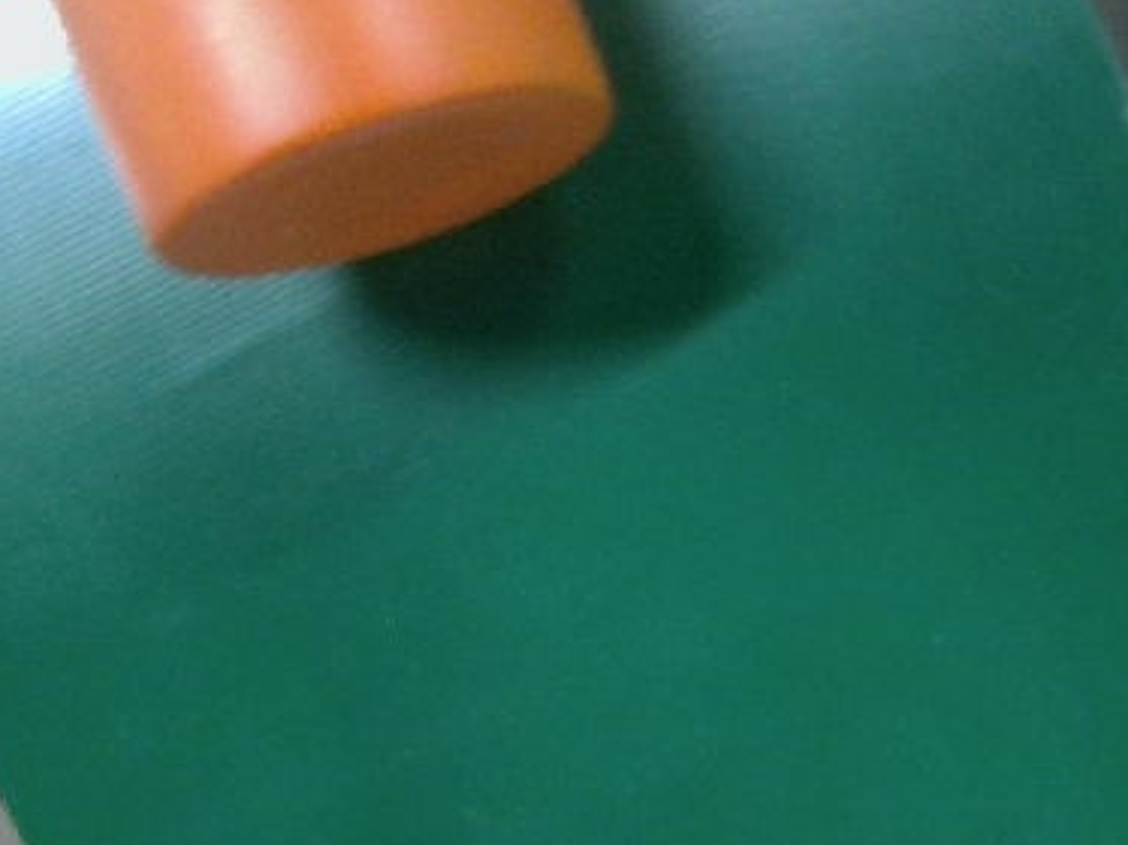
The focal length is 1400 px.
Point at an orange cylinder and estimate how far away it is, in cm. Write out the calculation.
Location: (300, 49)
Opposite edges: (82, 72), (601, 72)
Size in the image = 601 - 82 = 519 px
True size ≈ 4.3 cm
Depth = focal length · true size / size in the image = 1400 · 4.3 / 519 = 11.6 cm
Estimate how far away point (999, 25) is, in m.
0.141
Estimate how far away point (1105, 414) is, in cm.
14.5
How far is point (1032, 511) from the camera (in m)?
0.147
